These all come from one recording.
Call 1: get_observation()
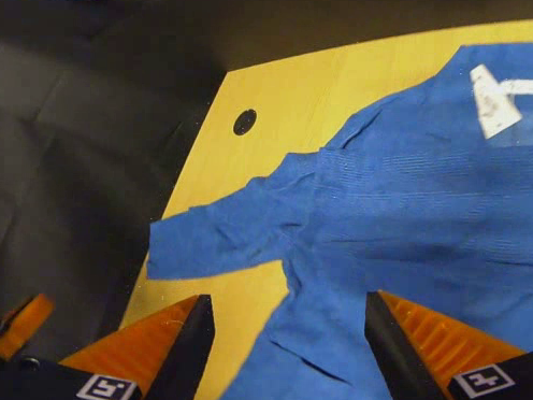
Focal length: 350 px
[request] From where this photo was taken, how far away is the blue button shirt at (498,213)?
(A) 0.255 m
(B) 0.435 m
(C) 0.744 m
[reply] A
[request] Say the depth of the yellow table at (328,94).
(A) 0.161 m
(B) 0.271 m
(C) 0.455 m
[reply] C
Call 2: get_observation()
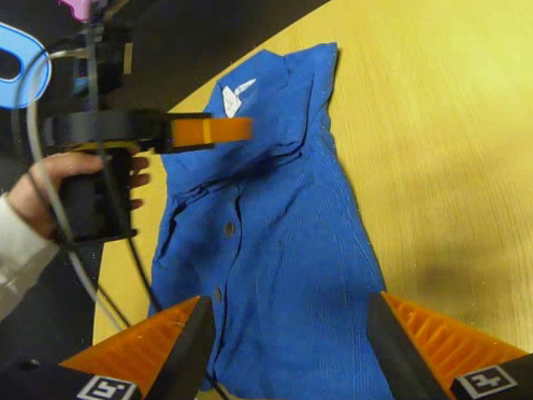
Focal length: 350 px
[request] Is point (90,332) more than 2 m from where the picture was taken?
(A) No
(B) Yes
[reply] A
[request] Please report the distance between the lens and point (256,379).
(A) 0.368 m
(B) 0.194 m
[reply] A
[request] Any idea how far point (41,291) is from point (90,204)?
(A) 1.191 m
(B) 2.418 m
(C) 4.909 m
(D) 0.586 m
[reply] A
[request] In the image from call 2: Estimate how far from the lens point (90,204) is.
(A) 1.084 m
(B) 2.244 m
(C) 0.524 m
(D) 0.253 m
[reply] D
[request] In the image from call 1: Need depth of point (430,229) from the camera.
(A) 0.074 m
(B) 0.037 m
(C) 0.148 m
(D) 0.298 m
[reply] D
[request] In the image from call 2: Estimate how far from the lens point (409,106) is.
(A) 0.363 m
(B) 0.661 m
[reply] A
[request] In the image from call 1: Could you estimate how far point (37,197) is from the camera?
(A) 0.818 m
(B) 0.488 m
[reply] A
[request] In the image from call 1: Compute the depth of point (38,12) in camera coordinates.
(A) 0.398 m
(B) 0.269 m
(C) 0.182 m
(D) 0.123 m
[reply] A
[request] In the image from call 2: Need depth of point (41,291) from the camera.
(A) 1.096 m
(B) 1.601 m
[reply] A
